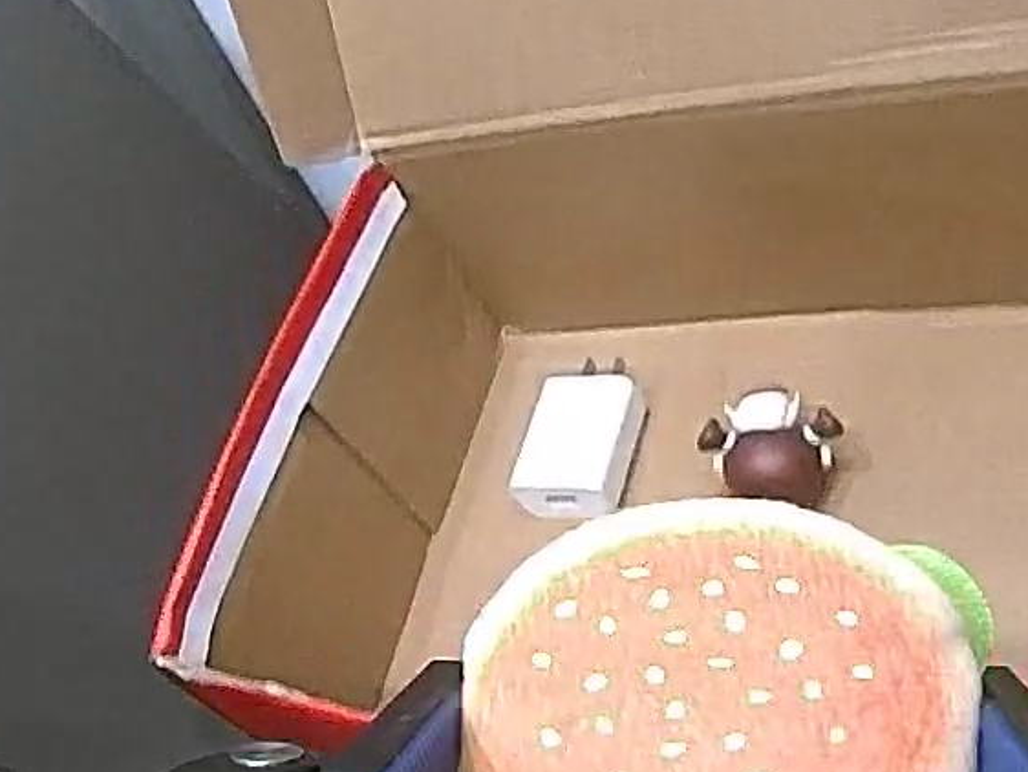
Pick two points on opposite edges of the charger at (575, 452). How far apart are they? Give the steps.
True span ≈ 5.6 cm
Endpoints: (555, 518), (600, 371)
Span in the image = √((600 − 555)² + (518 − 371)²) = 154 px
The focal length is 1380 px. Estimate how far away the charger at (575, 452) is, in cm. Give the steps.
Distance from the camera = focal length × true span / span in the image = 1380 × 5.6 / 154 = 50.2 cm
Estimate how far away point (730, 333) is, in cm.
51.6
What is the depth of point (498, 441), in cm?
52.6
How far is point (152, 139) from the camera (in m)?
0.467
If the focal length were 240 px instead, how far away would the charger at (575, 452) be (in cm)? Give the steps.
Distance from the camera = focal length × true span / span in the image = 240 × 5.6 / 154 = 8.7 cm
